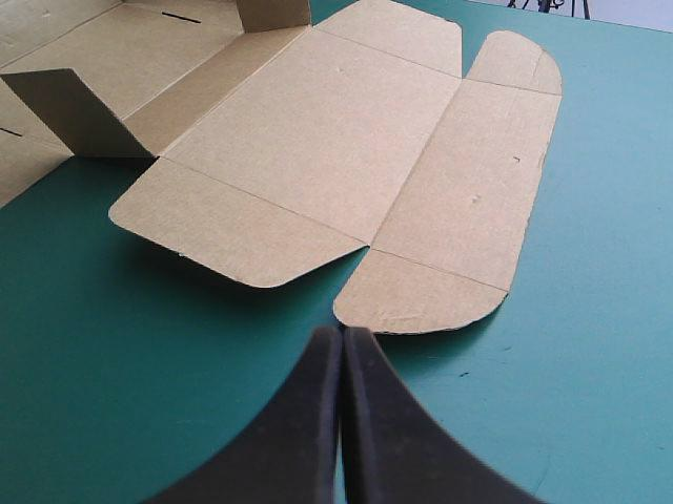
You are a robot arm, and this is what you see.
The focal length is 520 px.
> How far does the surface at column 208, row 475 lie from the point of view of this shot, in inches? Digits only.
2.5
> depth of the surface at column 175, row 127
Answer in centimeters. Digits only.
36.9
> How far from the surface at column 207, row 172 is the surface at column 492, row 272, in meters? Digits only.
0.182
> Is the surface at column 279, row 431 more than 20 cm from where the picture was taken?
no
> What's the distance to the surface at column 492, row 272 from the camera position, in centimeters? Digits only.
29.8
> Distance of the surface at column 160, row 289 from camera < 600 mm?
yes
